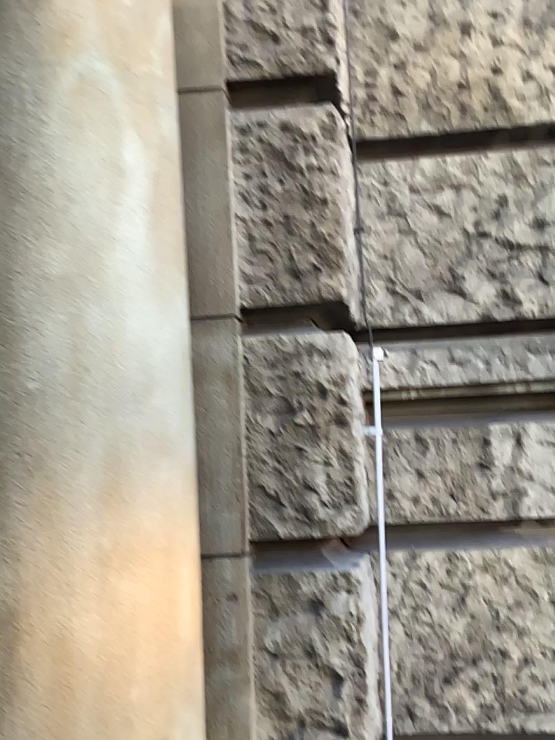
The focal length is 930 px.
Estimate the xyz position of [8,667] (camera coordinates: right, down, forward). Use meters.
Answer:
(-0.38, 0.43, 1.35)

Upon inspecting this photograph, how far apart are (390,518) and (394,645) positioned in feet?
1.02

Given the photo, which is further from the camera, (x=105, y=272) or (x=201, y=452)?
(x=201, y=452)

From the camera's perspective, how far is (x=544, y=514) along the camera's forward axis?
2298 millimetres

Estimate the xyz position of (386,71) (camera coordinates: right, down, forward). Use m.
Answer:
(0.29, -0.79, 2.46)

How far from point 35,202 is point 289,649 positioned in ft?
3.45

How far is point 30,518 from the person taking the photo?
1.37 m

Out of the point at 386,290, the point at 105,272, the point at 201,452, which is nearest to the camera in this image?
the point at 105,272

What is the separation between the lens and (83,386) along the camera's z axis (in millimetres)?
1410

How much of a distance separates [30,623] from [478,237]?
5.00 feet

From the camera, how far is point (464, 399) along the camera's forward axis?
2.41m

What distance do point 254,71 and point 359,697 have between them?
1380mm

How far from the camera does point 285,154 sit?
2.06 metres

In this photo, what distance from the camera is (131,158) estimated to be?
4.94 ft

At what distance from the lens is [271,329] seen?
79.7 inches

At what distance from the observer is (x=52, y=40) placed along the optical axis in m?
1.46

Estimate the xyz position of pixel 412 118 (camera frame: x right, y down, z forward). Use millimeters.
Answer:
(356, -662, 2445)

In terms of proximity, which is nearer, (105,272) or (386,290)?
(105,272)

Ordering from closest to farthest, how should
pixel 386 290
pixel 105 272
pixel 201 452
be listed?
1. pixel 105 272
2. pixel 201 452
3. pixel 386 290

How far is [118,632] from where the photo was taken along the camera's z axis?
4.53ft

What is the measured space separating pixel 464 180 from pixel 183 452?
128 cm

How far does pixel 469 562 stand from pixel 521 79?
125cm
